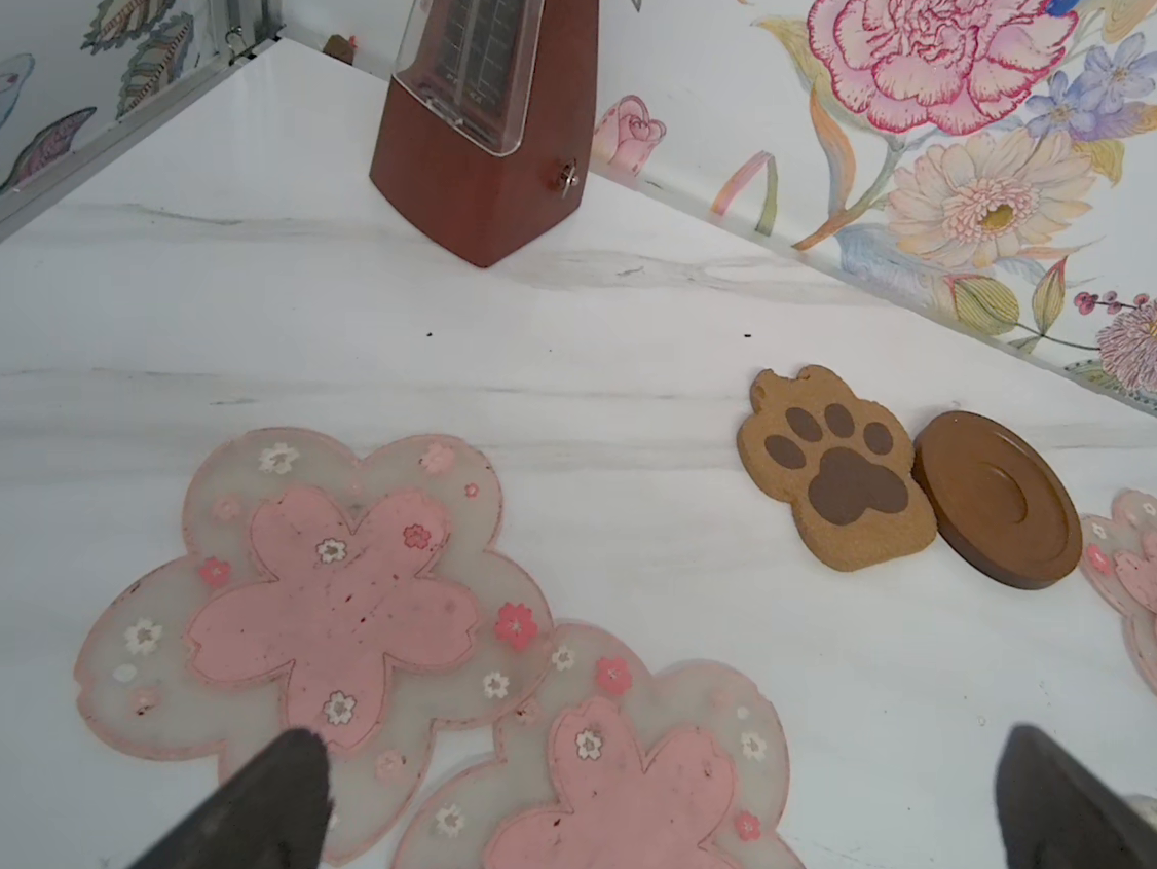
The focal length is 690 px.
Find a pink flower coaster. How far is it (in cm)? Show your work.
Location: (340, 614)
Endpoints: (182, 522), (480, 723)
Span in the image = sqrt((480 - 182)^2 + (723 - 522)^2) = 359 px
True span ≈ 13.3 cm
Depth = focal length * true span / span in the image = 690 * 13.3 / 359 = 25.6 cm
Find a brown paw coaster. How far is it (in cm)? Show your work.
Location: (827, 451)
Endpoints: (761, 372), (909, 552)
Span in the image = sqrt((909 - 761)^2 + (552 - 372)^2) = 233 px
True span ≈ 12.4 cm
Depth = focal length * true span / span in the image = 690 * 12.4 / 233 = 36.7 cm
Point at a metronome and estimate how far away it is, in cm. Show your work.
Location: (491, 96)
Endpoints: (414, 3), (596, 43)
Span in the image = sqrt((596 - 414)^2 + (43 - 3)^2) = 186 px
True span ≈ 9.2 cm
Depth = focal length * true span / span in the image = 690 * 9.2 / 186 = 34.1 cm
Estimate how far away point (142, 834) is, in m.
0.21
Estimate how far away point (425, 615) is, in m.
0.27
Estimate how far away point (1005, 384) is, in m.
0.51
